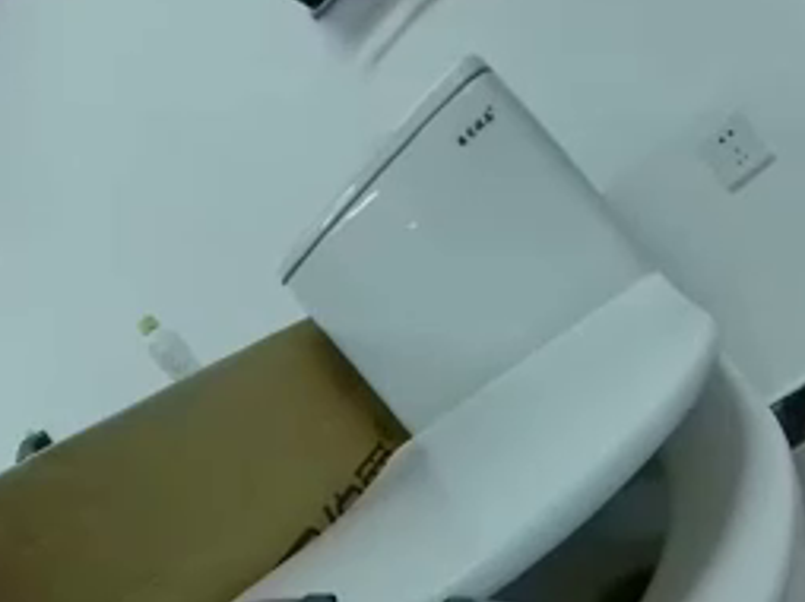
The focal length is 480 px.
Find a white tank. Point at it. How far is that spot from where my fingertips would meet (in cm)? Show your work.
Where the fingertips would meet: pixel (360, 586), depth ≈ 10.7 cm
White tank: pixel (470, 242), depth ≈ 49.1 cm
Forward = object depth - fingertip depth = 49.1 - 10.7 = 38.4 cm
Right of the fingertips ≈ 9.1 cm
Down from the fingertips ≈ -17.8 cm
Total distance = √(forward² + right² + down²) = √(38.4² + 9.1² + (-17.8)²) = 43.3 cm
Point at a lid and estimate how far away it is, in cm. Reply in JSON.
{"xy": [470, 68], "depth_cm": 43.3}
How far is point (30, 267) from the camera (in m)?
1.21
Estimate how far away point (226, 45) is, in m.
0.77
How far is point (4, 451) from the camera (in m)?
1.70
